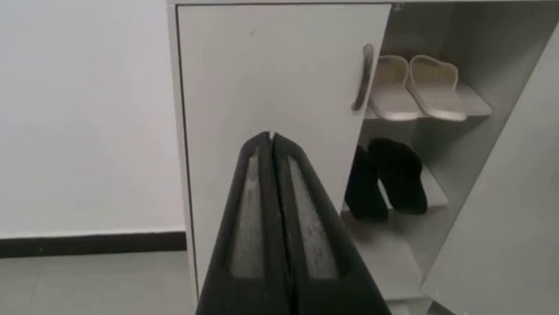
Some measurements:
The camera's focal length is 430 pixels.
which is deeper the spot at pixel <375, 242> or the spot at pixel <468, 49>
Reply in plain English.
Farther: the spot at pixel <375, 242>
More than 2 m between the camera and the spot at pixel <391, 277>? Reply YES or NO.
NO
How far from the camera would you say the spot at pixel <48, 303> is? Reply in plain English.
0.993 m, roughly.
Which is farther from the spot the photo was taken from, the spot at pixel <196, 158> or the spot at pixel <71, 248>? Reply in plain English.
the spot at pixel <71, 248>
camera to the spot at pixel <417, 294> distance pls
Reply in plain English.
Close to 0.966 m.
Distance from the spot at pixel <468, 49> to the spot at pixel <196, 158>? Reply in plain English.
0.535 m or so.
